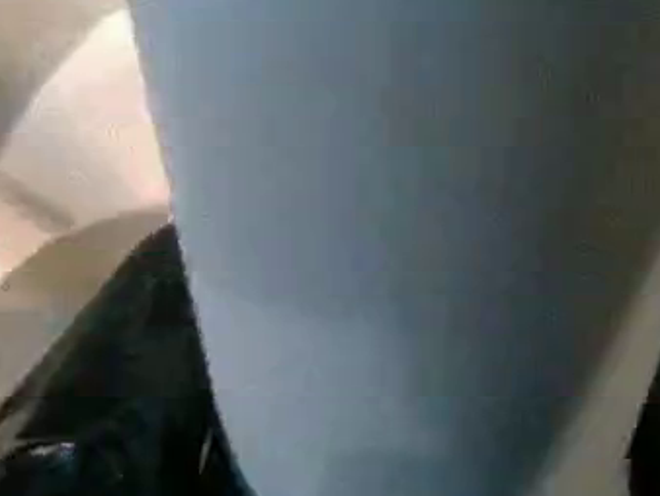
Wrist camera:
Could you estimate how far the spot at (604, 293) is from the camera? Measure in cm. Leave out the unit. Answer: 5.6
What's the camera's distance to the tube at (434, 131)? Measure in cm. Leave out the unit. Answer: 4.7
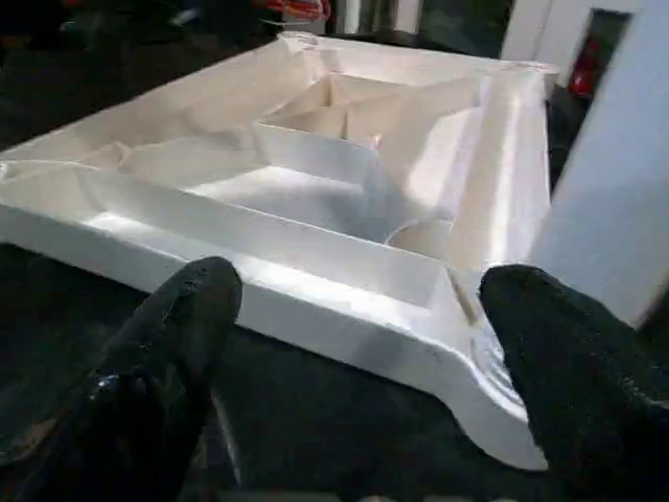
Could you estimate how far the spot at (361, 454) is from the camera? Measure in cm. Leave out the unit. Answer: 16.9
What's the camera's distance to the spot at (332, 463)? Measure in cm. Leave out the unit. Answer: 16.6
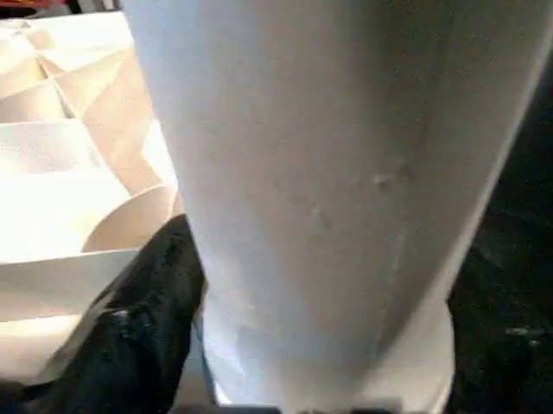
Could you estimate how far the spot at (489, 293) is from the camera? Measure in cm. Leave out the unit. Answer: 6.8
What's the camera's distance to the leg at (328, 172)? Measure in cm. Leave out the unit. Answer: 4.5
